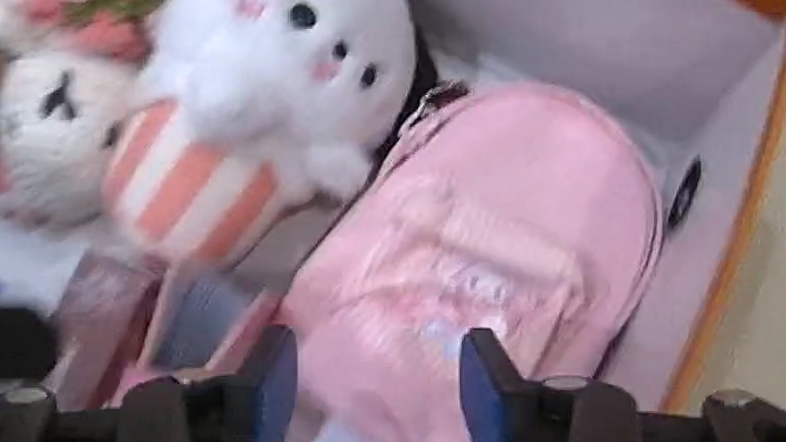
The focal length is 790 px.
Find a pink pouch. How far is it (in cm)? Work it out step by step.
Location: (509, 215)
Edge pixels: (360, 435), (606, 113)
Size in the image = √((606 − 360)² + (435 − 113)²) = 405 px
True size ≈ 10.5 cm
Distance = focal length × true size ÷ size in the image = 790 × 10.5 ÷ 405 = 20.5 cm
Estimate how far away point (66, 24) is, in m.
0.201
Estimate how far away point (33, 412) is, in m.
0.072
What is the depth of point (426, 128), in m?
0.207
